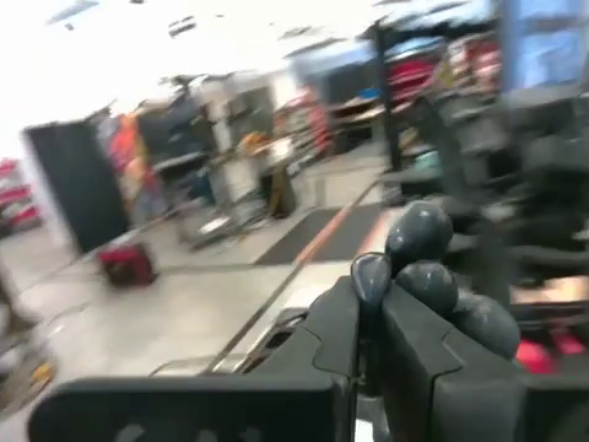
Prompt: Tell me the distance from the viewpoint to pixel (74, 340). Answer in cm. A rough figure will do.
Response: 290 cm.

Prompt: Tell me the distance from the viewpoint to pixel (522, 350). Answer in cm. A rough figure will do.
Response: 45 cm.

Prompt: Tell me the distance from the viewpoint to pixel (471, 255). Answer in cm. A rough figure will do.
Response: 30 cm.

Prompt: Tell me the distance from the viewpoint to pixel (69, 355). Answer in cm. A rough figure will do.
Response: 272 cm.

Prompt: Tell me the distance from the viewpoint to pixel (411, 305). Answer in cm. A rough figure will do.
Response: 8 cm.

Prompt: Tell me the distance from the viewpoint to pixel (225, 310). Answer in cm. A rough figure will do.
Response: 276 cm.

